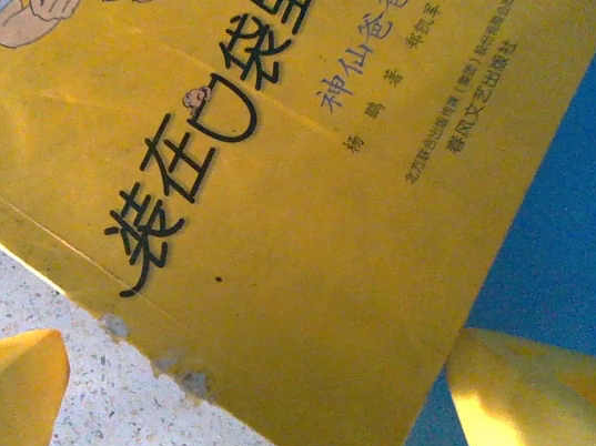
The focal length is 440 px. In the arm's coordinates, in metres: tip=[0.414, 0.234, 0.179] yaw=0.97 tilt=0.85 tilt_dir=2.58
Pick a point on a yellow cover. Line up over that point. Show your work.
Yellow cover: at (317, 105)
Where the gripper would land: (255, 352)
Gap right in the image ≈ 0.014 m
Gap up in the image ≈ 0.046 m
Image right, in the arm's axes = (cos(yaw), sin(yaw)) = (cos(0.97), sin(0.97)) = (0.565, 0.825)
Image up, in the arm's axes = (-sin(yaw), cos(yaw)) = (-0.825, 0.565)
Move = gap right × image right + gap up × image up = 0.014 × (0.565, 0.825) + 0.046 × (-0.825, 0.565) = (-0.030, 0.038) m
Target = tip + move = (0.414, 0.234) + (-0.030, 0.038) = (0.384, 0.272) m
Length of the move = √((-0.030)² + 0.038²) = 0.048 m
Lined up before moving (within 0.02 m)? 0.048 ≥ 0.02, so no
